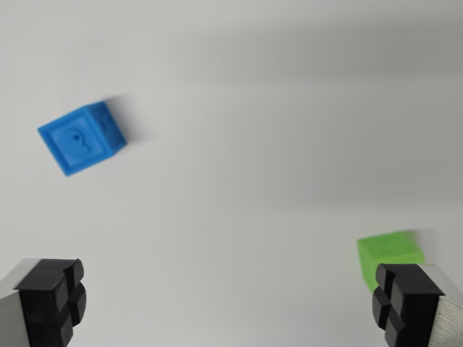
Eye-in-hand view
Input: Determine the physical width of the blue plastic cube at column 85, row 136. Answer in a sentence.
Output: The blue plastic cube at column 85, row 136 is roughly 2.8 inches across.
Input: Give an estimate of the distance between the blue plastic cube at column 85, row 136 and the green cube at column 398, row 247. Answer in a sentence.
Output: The straight-line distance between the blue plastic cube at column 85, row 136 and the green cube at column 398, row 247 is 13.7 inches.
